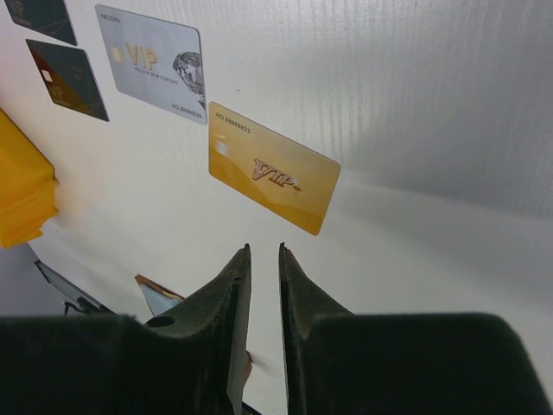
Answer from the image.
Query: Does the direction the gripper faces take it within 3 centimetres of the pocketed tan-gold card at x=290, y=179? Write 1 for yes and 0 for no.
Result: 1
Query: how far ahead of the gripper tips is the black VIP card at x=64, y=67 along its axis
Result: 17.5 centimetres
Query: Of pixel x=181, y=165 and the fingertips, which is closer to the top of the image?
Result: Pixel x=181, y=165
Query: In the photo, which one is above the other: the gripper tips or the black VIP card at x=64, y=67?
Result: The black VIP card at x=64, y=67
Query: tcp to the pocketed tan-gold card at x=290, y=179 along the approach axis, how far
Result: 5.5 centimetres
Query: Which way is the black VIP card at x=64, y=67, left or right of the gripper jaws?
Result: Left
